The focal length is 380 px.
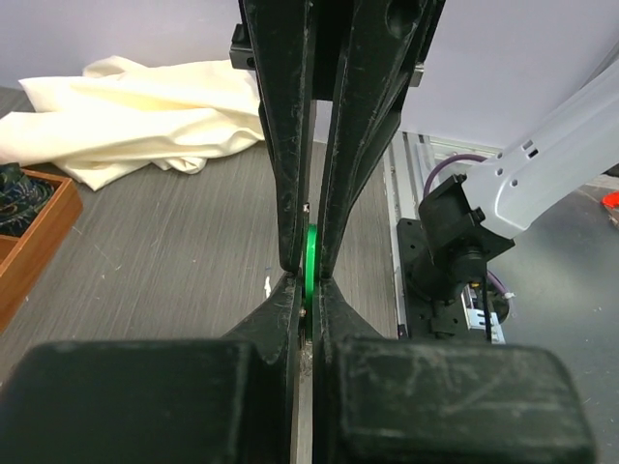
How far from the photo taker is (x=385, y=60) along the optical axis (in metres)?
0.10

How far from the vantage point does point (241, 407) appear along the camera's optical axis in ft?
0.12

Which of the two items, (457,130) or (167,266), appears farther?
(457,130)

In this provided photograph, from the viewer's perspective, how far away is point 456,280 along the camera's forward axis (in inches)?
14.74

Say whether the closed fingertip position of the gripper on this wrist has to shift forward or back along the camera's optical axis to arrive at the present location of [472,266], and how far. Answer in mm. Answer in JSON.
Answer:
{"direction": "forward", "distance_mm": 205}

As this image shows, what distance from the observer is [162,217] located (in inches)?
18.53

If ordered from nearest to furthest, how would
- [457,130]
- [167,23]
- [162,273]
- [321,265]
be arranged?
[321,265], [162,273], [167,23], [457,130]

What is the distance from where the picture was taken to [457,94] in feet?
2.01

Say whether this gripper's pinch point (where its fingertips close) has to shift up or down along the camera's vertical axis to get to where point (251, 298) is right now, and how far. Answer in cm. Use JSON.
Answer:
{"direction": "down", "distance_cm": 5.5}

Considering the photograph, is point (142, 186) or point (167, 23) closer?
point (142, 186)

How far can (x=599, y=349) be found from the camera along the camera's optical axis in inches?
17.93

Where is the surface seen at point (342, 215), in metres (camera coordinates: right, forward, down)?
(0.010, 0.119, -0.006)

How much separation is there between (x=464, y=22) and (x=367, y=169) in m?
0.53

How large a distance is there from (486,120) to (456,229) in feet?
1.28

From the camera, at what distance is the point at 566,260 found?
0.54 meters

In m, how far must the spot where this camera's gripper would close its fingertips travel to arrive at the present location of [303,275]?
0.02

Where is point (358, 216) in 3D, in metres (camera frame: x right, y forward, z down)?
(0.067, 0.528, -0.025)

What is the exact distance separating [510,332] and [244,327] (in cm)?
45.4

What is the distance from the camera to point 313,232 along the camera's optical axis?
0.13 m

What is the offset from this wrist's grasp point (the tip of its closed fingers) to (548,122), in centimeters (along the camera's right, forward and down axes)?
(19.6, 15.6, -10.8)

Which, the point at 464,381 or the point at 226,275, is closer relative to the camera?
the point at 464,381

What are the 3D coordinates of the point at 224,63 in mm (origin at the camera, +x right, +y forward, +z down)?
(-124, 553, -250)

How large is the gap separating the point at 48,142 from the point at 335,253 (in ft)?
1.54

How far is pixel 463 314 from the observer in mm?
444

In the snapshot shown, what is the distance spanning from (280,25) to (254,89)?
482 mm

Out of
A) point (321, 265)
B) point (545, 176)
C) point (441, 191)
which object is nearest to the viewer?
point (321, 265)
